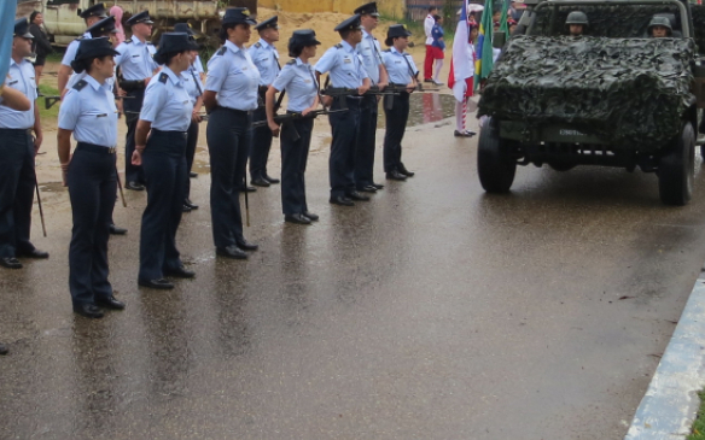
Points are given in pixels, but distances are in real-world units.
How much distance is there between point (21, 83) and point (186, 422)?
11.9ft

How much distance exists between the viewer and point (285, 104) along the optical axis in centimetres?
1006

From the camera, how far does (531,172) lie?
12.7 m

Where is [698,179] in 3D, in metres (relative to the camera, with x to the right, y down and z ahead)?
(3.78, -0.48, 12.52)

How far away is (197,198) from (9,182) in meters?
3.50

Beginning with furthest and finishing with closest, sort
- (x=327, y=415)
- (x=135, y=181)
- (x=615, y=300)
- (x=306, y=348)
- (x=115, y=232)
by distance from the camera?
(x=135, y=181)
(x=115, y=232)
(x=615, y=300)
(x=306, y=348)
(x=327, y=415)

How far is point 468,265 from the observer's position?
27.2ft

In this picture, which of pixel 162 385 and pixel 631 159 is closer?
pixel 162 385

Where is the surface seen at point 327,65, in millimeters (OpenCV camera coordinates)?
(-243, -1511, 10601)

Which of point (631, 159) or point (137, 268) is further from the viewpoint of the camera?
point (631, 159)

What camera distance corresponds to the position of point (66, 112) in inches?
265

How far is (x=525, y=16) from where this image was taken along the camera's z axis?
12.0m

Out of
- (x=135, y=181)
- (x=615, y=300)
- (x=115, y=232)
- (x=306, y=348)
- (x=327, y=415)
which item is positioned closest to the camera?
(x=327, y=415)

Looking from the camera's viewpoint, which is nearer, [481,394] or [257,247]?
[481,394]

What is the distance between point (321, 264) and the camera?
8249 mm

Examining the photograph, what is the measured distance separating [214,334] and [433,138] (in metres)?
10.1

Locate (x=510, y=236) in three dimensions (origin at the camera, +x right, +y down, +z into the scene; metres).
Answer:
(1.29, 0.13, 9.32)

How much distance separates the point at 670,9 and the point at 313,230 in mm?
4901

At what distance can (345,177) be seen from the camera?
10.8 metres

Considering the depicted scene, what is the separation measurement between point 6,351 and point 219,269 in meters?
2.29

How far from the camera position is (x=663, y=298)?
7562 mm

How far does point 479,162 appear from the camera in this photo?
10900 mm

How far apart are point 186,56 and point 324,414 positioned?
10.3 feet
